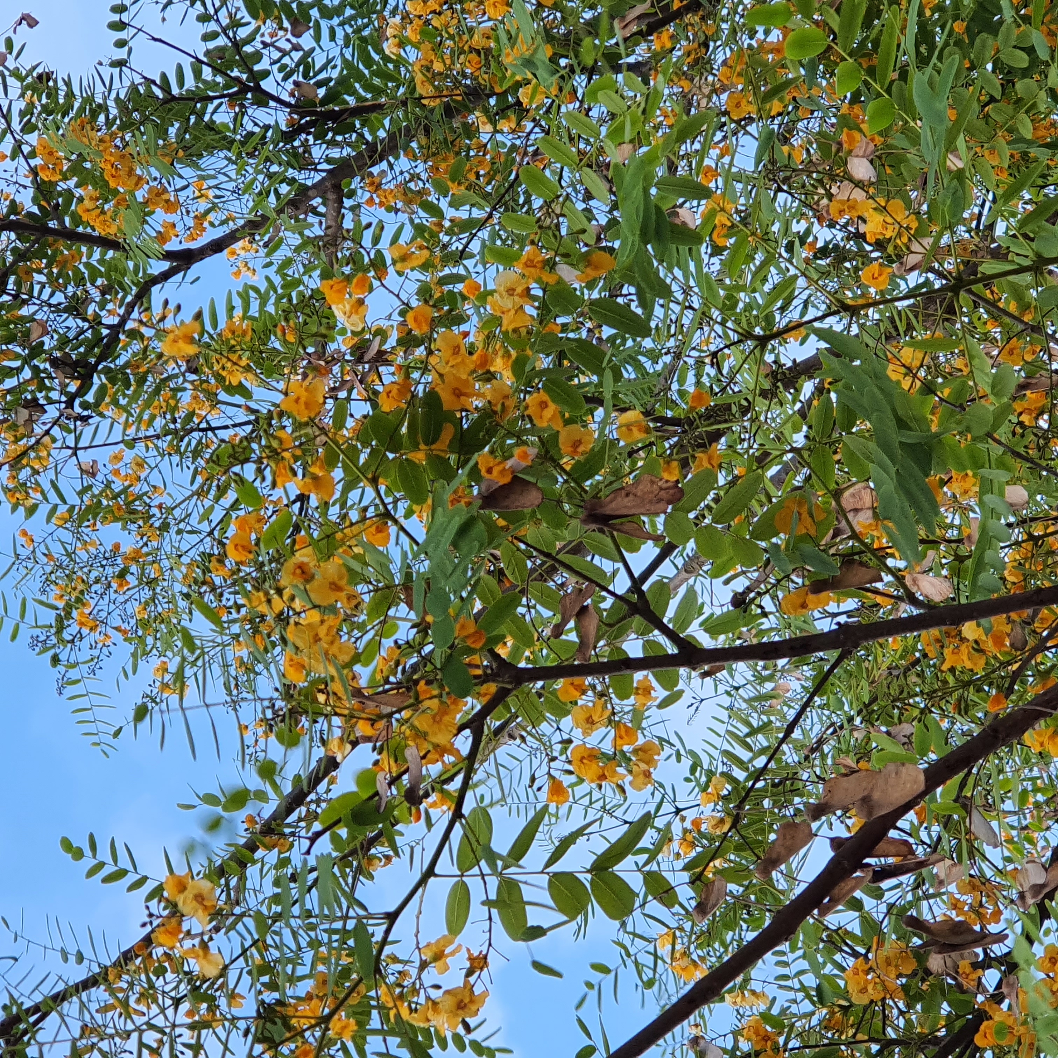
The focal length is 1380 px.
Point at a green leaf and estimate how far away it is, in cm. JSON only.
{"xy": [511, 908], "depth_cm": 66.2}
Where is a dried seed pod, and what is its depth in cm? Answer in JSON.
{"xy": [870, 791], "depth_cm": 71.5}
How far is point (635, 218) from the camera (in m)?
0.63
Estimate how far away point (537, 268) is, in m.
0.71
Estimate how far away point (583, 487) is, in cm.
68.9
